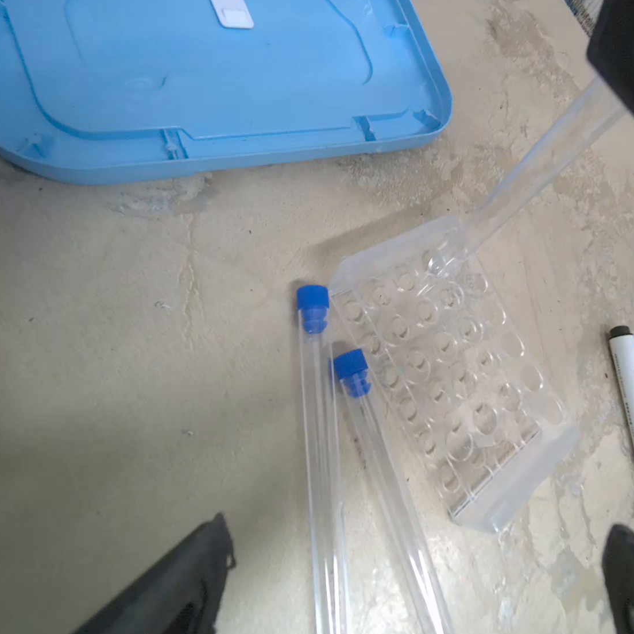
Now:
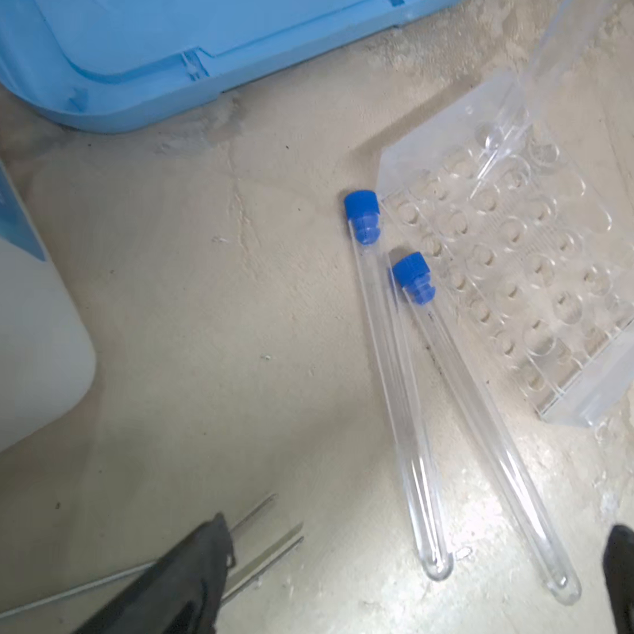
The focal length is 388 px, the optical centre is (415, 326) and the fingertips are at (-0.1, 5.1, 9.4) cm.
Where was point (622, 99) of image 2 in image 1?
[537, 249]
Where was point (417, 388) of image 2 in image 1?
[340, 480]
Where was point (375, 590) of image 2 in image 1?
out of view
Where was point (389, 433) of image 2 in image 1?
[307, 527]
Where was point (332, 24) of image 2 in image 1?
[311, 140]
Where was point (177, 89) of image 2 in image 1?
[152, 162]
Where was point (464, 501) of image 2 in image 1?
[371, 604]
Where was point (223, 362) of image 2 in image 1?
[138, 433]
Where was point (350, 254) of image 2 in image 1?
[295, 340]
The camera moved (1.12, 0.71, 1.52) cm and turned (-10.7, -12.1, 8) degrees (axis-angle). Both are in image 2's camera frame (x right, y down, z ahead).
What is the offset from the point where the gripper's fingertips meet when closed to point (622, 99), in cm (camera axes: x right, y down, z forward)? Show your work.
Same point in image 1: (537, 249)
Lens distortion: small, but non-square pixels can throw off triangulation
Depth by eye ~ 22.9 cm
Right of the camera ~ 12.3 cm
Down from the camera ~ -12.6 cm
From the fingertips = (right, down, depth) - fingertips = (12.3, -12.6, 22.9) - (-0.1, 5.1, 9.4) = (12.4, -17.7, 13.5) cm
Between the fingers? no
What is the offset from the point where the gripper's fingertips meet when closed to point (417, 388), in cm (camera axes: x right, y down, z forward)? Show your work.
Same point in image 1: (340, 480)
Lens distortion: small
Corrected for the turn = (340, 480) rotated by (10.7, 12.1, -8) degrees = (440, 402)
Shift in x = 440 - 417 = 23 px
Pixels from centre = 440 - 415 = 25 px
Depth = (focal length * move right - pixels from centre * move ahead) / shift = (388 * 1.12 - 25 * 1.52) / 23 = (434.56 - 38) / 23 = 396.56 / 23 = 17.2 cm
Right of the camera ~ 0.1 cm
Down from the camera ~ 2.6 cm
From the fingertips = (right, down, depth) - fingertips = (0.1, 2.6, 17.2) - (-0.1, 5.1, 9.4) = (0.2, -2.5, 7.8) cm
Between the fingers? no
